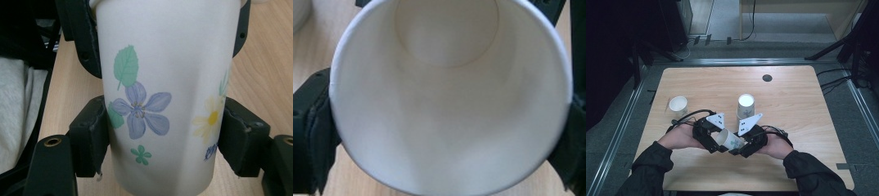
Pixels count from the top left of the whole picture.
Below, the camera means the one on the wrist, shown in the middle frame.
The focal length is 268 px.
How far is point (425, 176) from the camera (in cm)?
9.0
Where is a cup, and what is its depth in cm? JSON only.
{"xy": [450, 85], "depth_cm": 13.5}
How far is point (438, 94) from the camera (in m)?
0.13
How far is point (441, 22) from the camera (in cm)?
13.4
